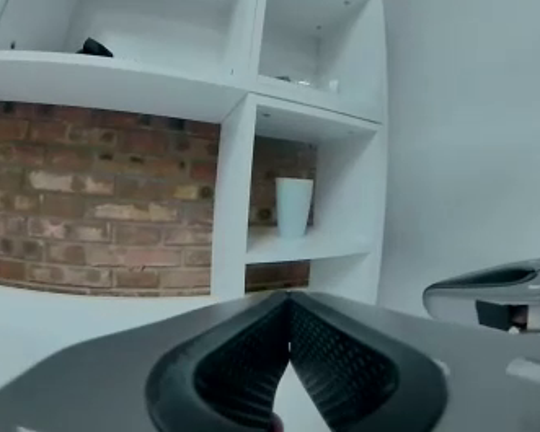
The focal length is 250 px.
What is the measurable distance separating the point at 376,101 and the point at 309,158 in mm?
330

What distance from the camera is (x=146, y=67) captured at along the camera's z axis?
28.5 cm

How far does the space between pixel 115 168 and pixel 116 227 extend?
145 mm

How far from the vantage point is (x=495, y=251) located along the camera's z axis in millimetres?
507

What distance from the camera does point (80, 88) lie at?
33.7cm

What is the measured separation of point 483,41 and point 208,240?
3.231 feet

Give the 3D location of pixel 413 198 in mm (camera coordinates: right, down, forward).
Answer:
(481, -50, 744)

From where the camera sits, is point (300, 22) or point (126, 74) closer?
point (126, 74)

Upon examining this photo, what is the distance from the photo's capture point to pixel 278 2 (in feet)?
1.538

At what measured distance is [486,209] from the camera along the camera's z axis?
521 mm

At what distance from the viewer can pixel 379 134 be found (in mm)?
447

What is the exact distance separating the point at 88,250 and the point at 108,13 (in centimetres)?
57.6

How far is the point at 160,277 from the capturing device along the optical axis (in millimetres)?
639

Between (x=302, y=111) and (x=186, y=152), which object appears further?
(x=186, y=152)

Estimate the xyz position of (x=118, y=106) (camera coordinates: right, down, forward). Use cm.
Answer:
(-32.5, -21.8, 44.8)

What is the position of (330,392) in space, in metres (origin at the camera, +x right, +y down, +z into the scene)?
(0.022, 0.070, 0.087)

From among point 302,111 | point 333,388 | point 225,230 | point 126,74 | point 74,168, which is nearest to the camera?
point 333,388

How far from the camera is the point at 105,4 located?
0.404 metres

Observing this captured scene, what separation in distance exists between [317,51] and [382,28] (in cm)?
24.5

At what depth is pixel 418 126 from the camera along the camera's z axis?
0.698 m

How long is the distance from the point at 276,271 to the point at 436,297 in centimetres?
61.6

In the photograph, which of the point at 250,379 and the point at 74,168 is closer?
the point at 250,379

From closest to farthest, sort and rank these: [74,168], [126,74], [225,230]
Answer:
[126,74], [225,230], [74,168]
